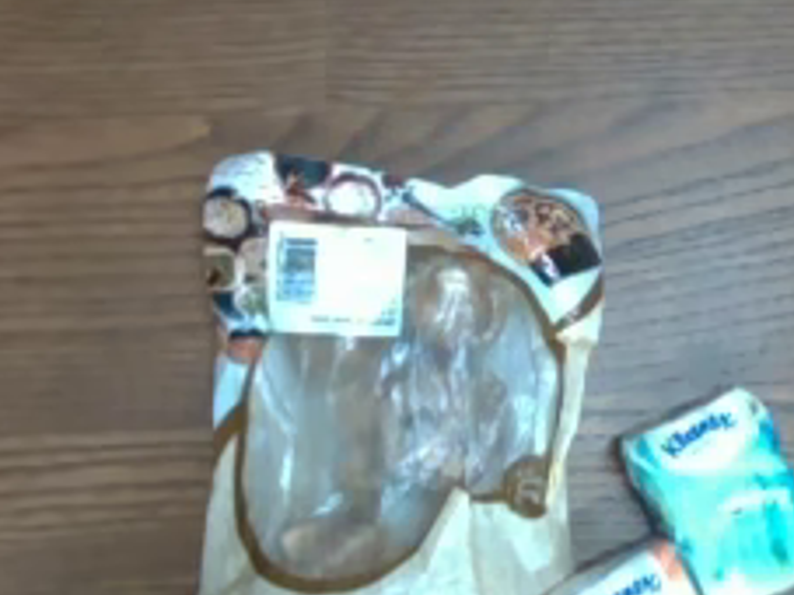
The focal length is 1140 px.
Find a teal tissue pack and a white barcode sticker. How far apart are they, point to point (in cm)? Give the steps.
Teal tissue pack: at (708, 467), depth ≈ 41.2 cm
White barcode sticker: at (334, 260), depth ≈ 41.0 cm
Gap across the image ≈ 15.4 cm
Depth gap = 41.2 − 41.0 = 0.2 cm
Distance = √(gap across the image² + depth gap²) = √(15.4² + 0.2²) = 15.4 cm
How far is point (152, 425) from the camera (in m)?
0.430
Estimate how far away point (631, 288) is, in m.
0.451
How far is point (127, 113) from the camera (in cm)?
44.5
